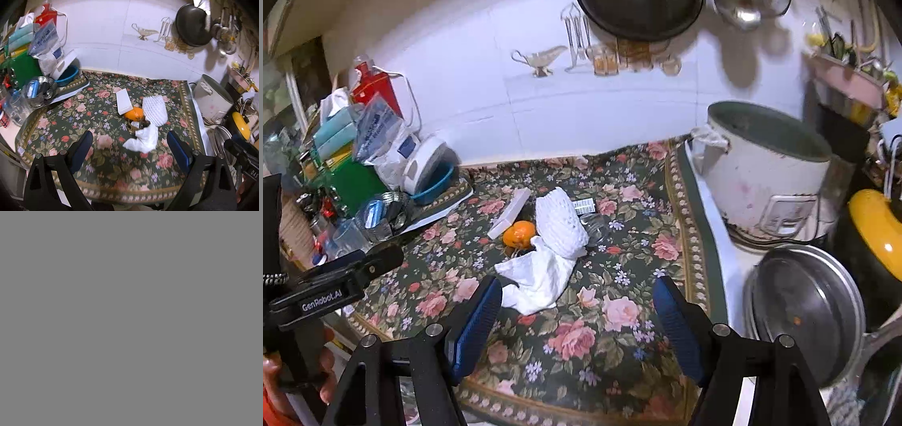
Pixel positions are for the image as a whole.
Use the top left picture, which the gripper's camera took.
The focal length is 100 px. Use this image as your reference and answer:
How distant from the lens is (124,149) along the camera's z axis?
285 mm

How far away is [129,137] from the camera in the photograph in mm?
319

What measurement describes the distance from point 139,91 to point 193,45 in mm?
384

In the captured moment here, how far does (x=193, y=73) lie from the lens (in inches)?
19.34

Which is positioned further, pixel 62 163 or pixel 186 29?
pixel 186 29

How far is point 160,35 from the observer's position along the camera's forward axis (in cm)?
37.8

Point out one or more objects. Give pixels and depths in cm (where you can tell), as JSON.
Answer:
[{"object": "floral cloth", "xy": [103, 162], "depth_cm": 24.3}, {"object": "white rice cooker", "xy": [212, 99], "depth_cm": 33.6}, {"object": "small brown carton", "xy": [133, 126], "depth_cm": 31.3}, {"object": "dark wok", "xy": [192, 24]}, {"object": "crumpled white tissue", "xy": [143, 139], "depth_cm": 28.9}, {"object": "steel bowl", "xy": [40, 91]}]

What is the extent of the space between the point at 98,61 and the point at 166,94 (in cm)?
42.4

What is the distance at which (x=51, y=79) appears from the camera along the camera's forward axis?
1.176 feet

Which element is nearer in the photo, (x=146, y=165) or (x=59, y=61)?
(x=146, y=165)

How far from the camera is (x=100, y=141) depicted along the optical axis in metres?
0.288

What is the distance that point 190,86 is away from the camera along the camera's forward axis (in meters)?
0.486

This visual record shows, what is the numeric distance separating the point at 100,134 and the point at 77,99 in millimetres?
201

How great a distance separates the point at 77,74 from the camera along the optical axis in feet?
1.587

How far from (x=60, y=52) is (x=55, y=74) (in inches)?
4.99

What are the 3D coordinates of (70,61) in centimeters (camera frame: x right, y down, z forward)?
(-26.7, -19.2, 36.1)

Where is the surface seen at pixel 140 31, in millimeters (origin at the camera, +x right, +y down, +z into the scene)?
(51, -347, 375)

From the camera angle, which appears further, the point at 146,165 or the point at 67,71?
the point at 67,71
